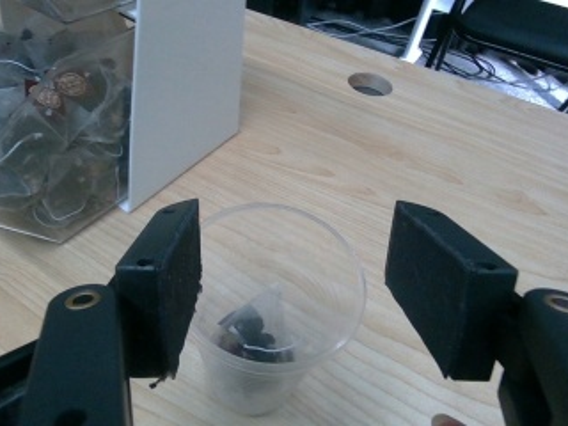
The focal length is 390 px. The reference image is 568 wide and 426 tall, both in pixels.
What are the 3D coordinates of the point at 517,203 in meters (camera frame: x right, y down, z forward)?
(0.190, -0.008, 0.329)

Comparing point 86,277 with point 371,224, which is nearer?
point 86,277

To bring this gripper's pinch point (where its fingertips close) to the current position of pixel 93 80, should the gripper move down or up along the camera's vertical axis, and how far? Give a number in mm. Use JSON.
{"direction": "up", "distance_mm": 80}

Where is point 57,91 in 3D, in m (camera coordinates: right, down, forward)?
(-0.120, -0.065, 0.195)

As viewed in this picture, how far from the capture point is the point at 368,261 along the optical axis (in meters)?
0.267

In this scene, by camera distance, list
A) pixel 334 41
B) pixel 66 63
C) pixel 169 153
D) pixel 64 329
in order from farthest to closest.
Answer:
pixel 334 41, pixel 169 153, pixel 66 63, pixel 64 329

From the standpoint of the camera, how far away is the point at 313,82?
1.383 ft

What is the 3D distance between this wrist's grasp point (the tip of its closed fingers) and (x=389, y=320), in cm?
15.3

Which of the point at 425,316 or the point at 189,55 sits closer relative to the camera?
the point at 425,316

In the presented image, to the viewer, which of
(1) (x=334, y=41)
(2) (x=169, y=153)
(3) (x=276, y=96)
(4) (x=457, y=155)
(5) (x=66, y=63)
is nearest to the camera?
(5) (x=66, y=63)

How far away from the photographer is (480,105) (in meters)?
0.430

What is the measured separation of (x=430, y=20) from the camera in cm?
177.8

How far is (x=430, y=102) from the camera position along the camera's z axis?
1.389 feet

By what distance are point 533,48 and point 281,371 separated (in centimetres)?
122.1

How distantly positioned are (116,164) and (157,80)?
61 mm

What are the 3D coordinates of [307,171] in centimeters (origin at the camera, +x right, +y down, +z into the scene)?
(1.9, -3.5, 32.2)

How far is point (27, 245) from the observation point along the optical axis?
0.239 meters

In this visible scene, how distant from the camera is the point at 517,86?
177.9 cm

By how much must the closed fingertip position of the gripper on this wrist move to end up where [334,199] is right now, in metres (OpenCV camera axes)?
(0.038, -0.017, 0.191)

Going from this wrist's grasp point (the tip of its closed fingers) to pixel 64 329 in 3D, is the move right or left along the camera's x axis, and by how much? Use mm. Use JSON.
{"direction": "left", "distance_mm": 35}

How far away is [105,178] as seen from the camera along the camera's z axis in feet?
0.796

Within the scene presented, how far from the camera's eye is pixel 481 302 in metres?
0.073

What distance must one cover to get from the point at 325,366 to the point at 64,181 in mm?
184

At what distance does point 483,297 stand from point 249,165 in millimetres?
259

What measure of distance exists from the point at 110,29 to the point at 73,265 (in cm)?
14.2

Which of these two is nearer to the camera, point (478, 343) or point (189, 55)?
point (478, 343)

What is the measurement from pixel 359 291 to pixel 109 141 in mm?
176
